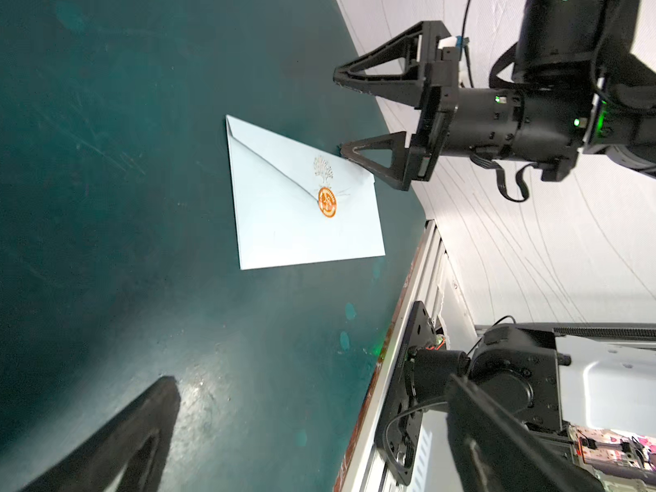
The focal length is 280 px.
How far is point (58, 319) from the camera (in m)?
0.116
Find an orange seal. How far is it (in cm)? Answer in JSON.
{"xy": [327, 202], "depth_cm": 28.3}
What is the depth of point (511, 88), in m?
0.234
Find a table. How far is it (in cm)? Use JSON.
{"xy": [95, 170], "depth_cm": 13.6}
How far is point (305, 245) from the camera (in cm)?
24.4
